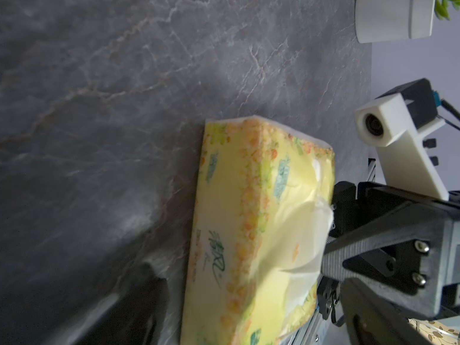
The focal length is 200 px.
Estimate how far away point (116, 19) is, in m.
0.076
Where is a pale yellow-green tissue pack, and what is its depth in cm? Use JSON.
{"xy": [263, 216], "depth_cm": 8.5}
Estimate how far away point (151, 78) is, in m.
0.088
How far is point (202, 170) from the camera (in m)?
0.105
